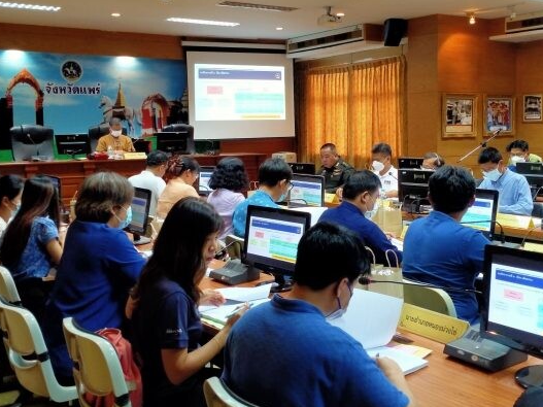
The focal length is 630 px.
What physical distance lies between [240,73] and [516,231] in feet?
25.7

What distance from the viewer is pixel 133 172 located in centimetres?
936

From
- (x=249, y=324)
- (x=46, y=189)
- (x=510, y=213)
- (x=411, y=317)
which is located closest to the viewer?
(x=249, y=324)

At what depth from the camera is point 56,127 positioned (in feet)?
34.5

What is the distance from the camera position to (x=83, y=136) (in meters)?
9.82

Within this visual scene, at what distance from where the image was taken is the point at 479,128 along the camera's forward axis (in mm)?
9731

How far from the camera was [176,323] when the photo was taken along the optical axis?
6.89ft

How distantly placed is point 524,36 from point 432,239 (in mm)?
7775

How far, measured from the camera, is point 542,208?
5459mm

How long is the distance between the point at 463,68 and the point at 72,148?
19.9ft

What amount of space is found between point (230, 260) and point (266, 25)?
279 inches

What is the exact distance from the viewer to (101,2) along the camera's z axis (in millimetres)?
8002

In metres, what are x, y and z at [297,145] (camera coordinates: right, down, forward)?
(0.53, -1.18, 12.71)

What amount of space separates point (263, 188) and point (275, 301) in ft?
8.49

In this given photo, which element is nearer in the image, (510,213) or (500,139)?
(510,213)

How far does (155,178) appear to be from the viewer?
5.76 meters

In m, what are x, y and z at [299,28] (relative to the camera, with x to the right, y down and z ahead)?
(0.47, -2.96, 10.43)

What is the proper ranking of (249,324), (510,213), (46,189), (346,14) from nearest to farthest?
(249,324) → (46,189) → (510,213) → (346,14)

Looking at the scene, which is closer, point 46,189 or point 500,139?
point 46,189

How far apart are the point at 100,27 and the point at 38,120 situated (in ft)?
5.98

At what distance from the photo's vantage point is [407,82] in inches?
388

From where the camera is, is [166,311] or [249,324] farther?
[166,311]

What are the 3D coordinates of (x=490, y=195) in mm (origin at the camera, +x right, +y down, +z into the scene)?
(1519, -57, 4270)
